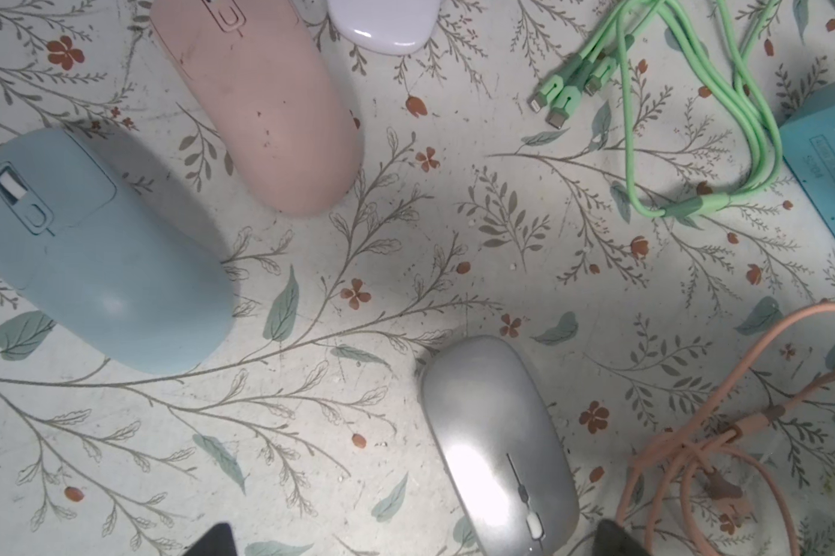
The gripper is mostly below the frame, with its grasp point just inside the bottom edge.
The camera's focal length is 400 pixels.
Question: how far from the silver mouse @ (502, 452) are the gripper tips right now
Give it in mm.
Answer: roughly 105 mm

